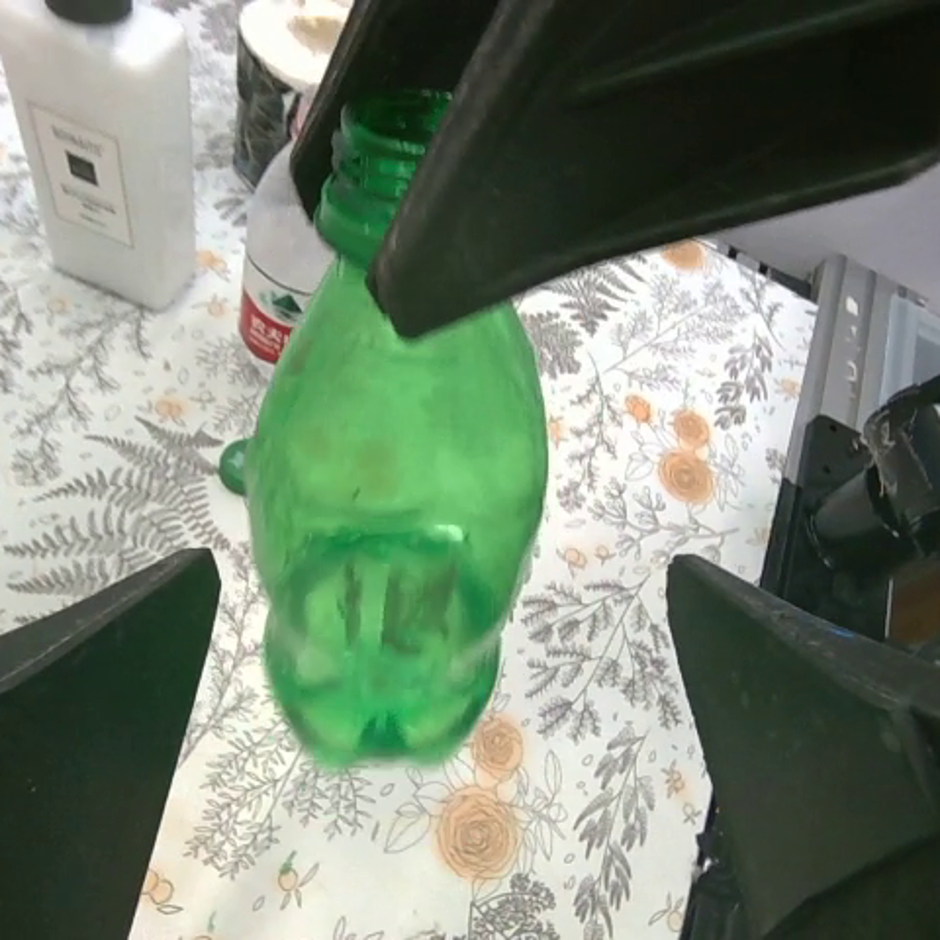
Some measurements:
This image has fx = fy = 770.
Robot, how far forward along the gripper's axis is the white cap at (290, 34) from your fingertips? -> Roughly 16.4 in ahead of the tips.
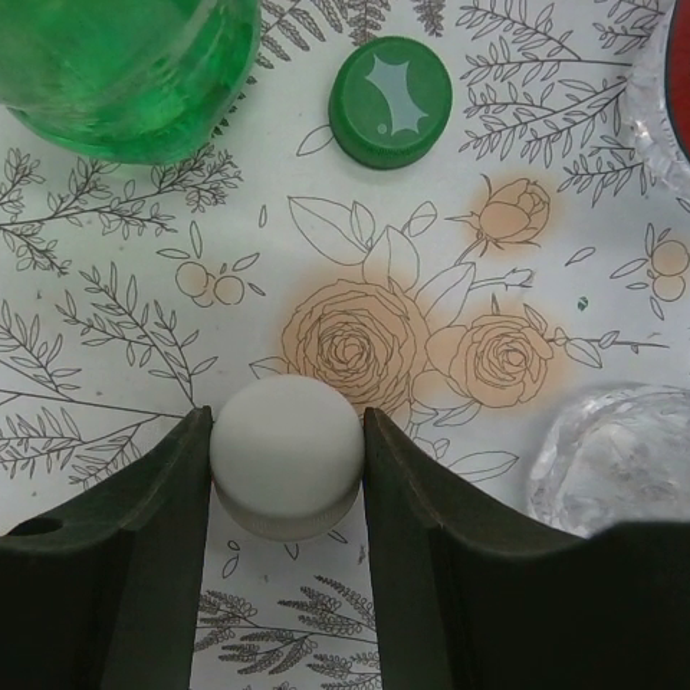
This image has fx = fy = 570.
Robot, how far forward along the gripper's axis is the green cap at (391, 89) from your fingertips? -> Roughly 2.1 in ahead of the tips.
